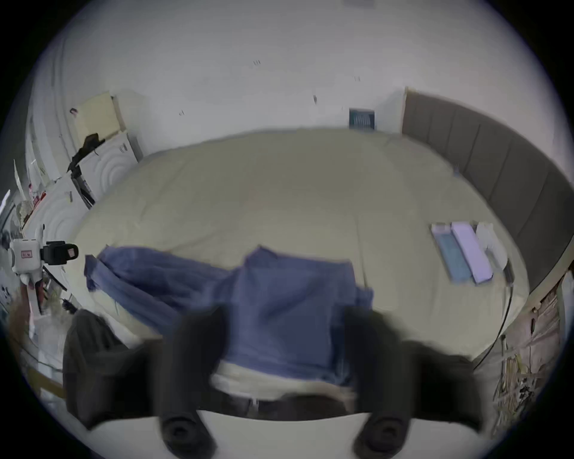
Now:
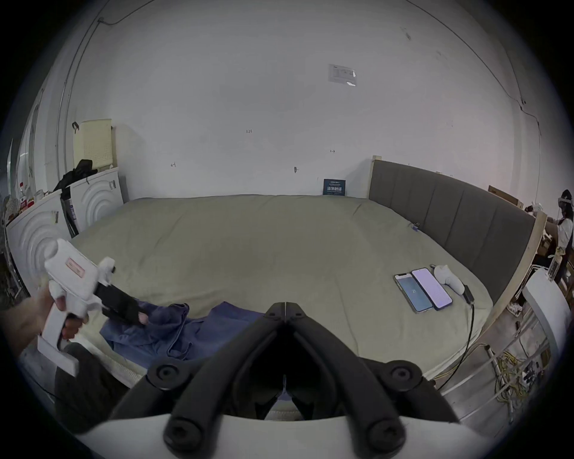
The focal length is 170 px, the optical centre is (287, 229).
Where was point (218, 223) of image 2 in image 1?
[225, 161]
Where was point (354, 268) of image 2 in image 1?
[381, 209]
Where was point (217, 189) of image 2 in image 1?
[230, 128]
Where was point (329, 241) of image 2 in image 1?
[353, 174]
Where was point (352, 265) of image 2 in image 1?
[379, 205]
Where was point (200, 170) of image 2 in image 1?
[209, 111]
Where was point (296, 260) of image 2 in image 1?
[308, 195]
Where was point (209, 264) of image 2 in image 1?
[208, 205]
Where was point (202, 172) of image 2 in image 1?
[211, 114]
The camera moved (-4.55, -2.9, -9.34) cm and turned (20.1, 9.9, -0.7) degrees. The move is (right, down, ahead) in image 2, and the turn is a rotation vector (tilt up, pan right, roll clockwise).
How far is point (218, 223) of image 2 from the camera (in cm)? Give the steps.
Match in image 1: (225, 161)
Lens distortion: too large to triangulate
Depth ≈ 71.0 cm
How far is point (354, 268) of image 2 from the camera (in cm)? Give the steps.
Match in image 1: (381, 209)
Lens distortion: too large to triangulate
Depth ≈ 46.3 cm
